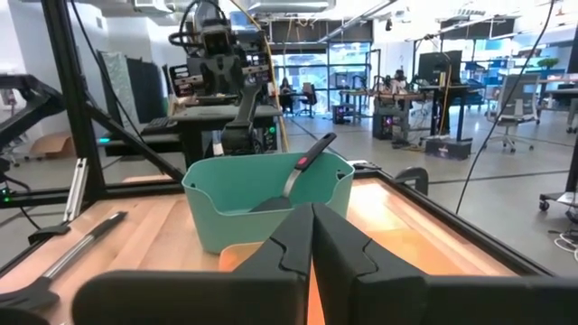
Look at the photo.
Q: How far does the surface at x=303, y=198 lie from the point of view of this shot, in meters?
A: 0.615
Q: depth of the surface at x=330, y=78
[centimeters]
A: 561.5
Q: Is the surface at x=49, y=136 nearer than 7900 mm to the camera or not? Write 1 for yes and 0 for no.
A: 1
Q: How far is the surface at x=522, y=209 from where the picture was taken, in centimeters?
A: 231.1
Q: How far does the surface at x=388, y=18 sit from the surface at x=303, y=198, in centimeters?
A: 569.2
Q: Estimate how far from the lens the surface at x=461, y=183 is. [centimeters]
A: 289.6
